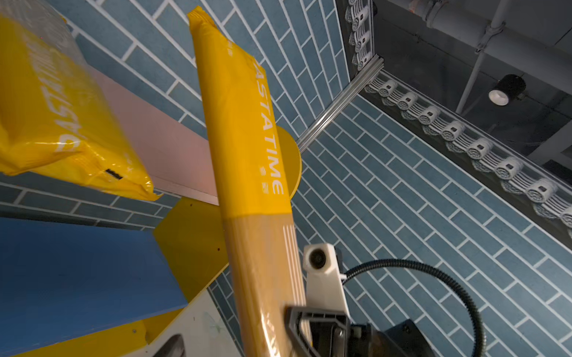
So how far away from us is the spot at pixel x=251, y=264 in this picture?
around 16.0 cm
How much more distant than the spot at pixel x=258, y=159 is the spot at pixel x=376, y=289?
around 50.3 cm
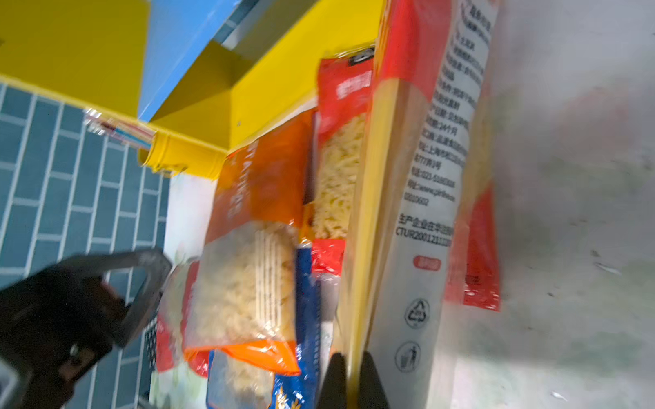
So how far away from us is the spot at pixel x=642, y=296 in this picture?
around 14.1 cm
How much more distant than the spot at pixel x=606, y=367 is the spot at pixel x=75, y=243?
around 48.7 cm
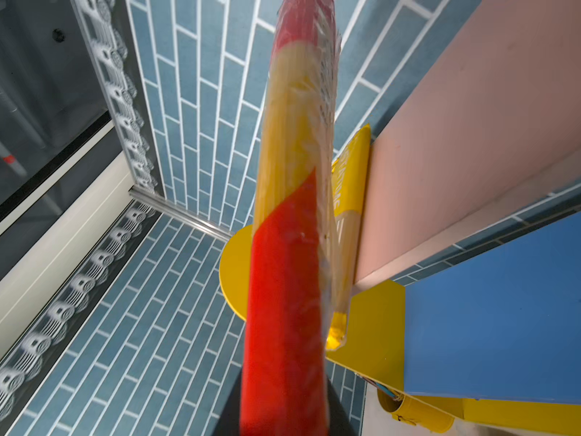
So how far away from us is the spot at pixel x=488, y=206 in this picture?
around 12.6 cm
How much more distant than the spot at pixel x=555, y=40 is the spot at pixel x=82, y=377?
around 43.4 cm
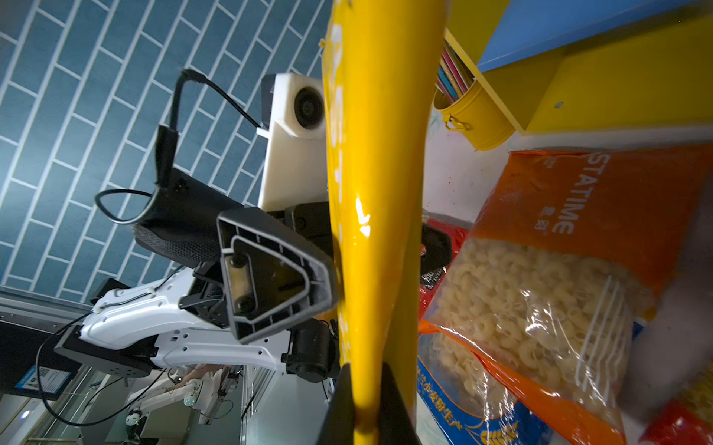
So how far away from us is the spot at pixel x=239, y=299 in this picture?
around 10.8 cm
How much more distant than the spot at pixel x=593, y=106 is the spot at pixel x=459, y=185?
around 14.6 cm
